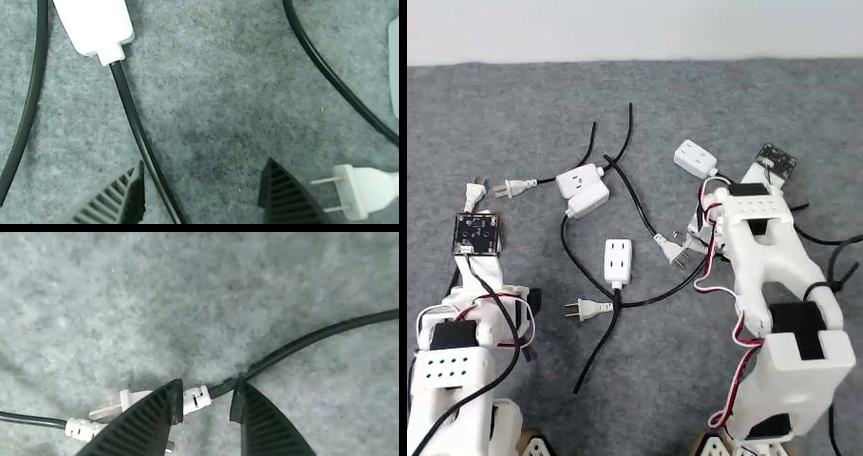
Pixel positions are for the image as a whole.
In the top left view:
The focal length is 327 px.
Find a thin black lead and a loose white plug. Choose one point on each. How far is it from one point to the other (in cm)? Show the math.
Thin black lead: pixel (139, 138), depth ≈ 15.3 cm
Loose white plug: pixel (363, 192), depth ≈ 14.2 cm
Offset across the image ≈ 10.1 cm
Depth offset = 15.3 - 14.2 = 1.1 cm
Straight-line distance = sqrt(offset across the image^2 + depth offset^2) = sqrt(10.1^2 + 1.1^2) = 10.2 cm
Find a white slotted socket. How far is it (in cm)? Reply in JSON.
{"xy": [88, 0], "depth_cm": 14.5}
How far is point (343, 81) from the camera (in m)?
0.161
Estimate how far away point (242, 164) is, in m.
0.156
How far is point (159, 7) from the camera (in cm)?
16.7
